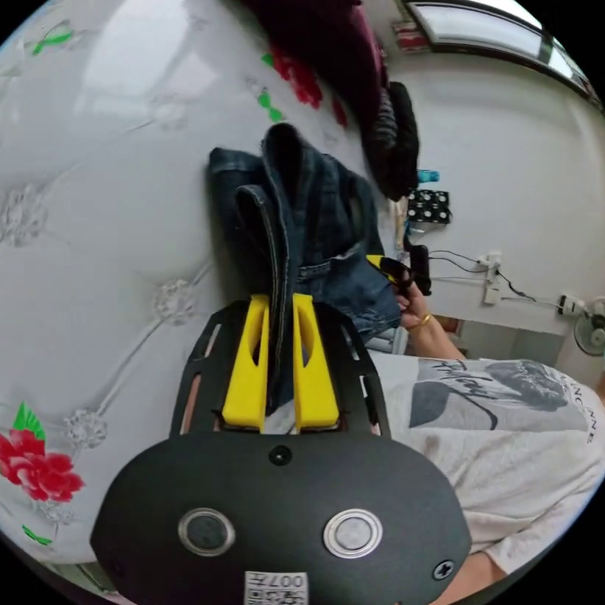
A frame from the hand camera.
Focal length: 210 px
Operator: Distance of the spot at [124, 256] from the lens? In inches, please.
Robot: 3.6
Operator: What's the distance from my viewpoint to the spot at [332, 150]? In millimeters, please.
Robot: 301
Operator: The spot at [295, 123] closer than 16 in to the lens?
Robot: yes
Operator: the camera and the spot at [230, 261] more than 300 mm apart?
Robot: no
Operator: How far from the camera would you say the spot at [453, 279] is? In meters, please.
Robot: 1.175
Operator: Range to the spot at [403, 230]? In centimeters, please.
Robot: 92.2
